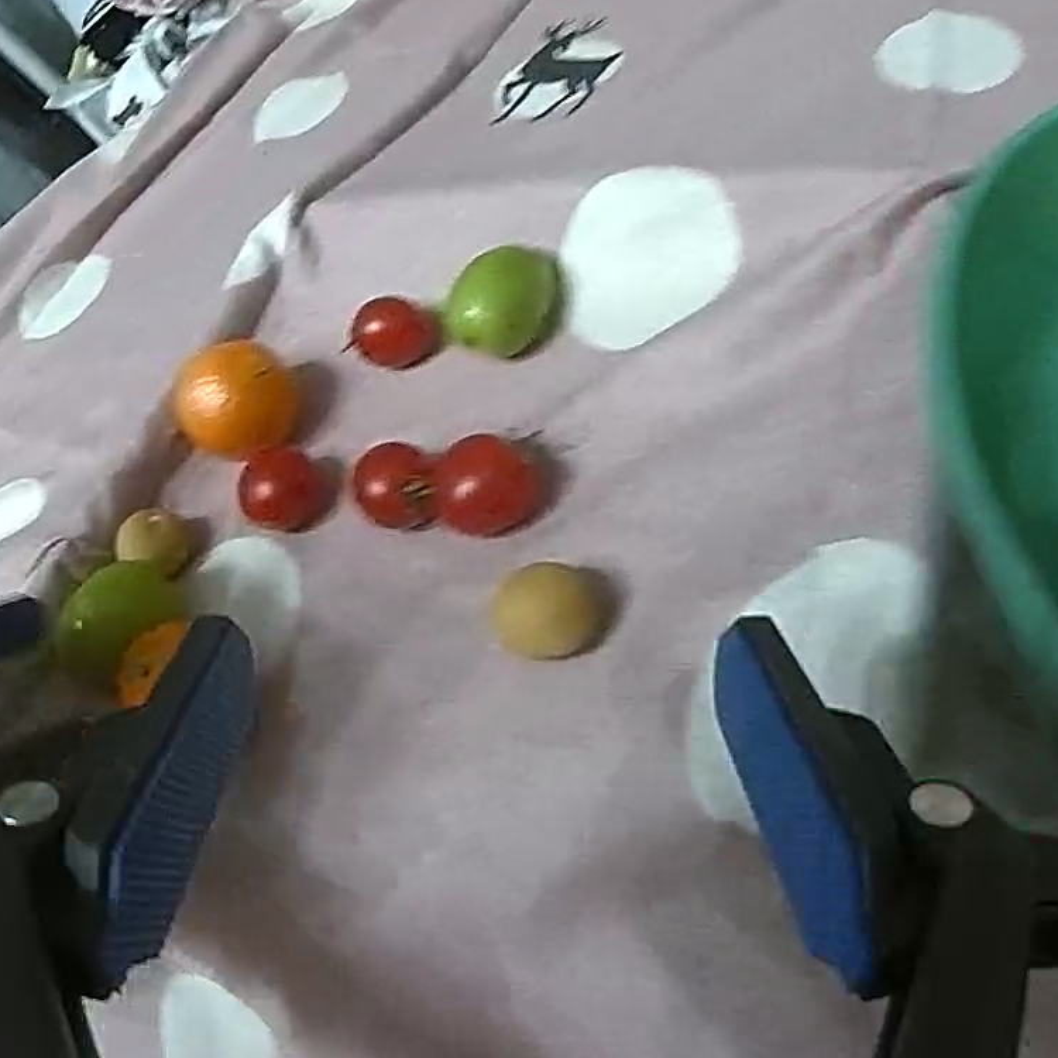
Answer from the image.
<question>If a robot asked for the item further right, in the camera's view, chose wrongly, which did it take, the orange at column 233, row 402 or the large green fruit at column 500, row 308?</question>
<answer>the orange</answer>
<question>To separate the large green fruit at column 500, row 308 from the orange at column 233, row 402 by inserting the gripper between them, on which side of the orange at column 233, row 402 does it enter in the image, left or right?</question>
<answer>right</answer>
